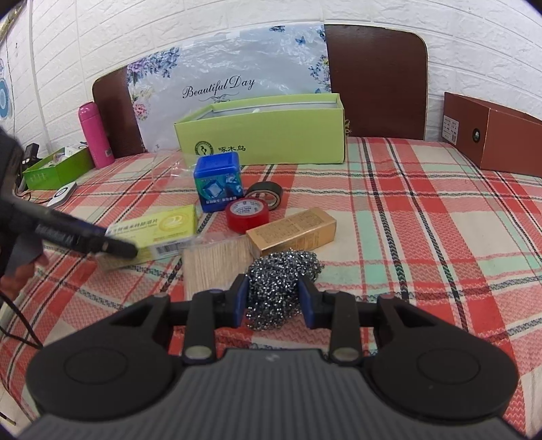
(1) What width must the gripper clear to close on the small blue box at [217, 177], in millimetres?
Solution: About 53 millimetres.
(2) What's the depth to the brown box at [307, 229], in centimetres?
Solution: Roughly 22.0 centimetres.
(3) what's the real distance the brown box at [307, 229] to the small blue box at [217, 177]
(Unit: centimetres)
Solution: Just about 12.3 centimetres.
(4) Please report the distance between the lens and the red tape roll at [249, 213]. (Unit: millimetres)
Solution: 261 millimetres.
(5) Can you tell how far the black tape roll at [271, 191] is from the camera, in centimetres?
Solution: About 28.1 centimetres from the camera.
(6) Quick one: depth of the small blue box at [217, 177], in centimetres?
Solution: Depth: 27.8 centimetres.
